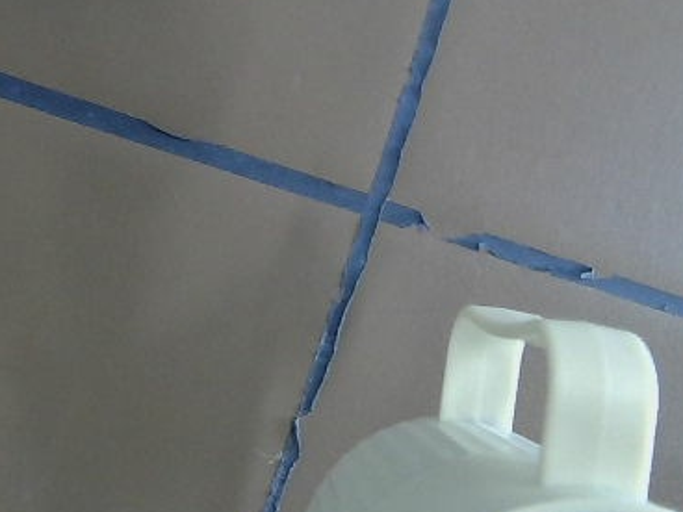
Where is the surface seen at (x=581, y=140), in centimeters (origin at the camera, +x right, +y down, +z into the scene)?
(11.7, -5.7, 43.4)

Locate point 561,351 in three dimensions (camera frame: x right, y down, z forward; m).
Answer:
(0.045, 0.020, 0.184)

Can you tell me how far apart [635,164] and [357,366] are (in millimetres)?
174

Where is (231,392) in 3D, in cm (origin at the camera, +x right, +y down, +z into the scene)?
(-5.1, 6.3, 39.7)

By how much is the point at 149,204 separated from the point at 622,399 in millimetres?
239

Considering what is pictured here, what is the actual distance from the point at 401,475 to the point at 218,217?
199 mm

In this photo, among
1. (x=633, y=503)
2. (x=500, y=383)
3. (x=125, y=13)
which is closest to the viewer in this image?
(x=633, y=503)

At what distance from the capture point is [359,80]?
39.0cm

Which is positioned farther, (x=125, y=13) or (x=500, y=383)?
(x=125, y=13)

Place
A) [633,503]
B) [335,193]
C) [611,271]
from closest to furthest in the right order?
[633,503] → [335,193] → [611,271]

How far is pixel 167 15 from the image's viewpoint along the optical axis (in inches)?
14.03

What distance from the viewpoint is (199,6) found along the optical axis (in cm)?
36.0

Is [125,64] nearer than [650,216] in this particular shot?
Yes

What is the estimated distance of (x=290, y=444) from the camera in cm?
41.3

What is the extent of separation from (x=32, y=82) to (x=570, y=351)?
0.25m

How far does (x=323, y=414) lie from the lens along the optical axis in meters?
0.41

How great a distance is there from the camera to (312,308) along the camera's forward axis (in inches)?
15.87

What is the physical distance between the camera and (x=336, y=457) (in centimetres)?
42.2

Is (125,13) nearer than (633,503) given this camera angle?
No

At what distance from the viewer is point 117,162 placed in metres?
0.36

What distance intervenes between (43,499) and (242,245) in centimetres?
14.4

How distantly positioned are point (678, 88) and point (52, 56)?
0.996 ft

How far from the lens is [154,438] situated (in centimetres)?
38.9
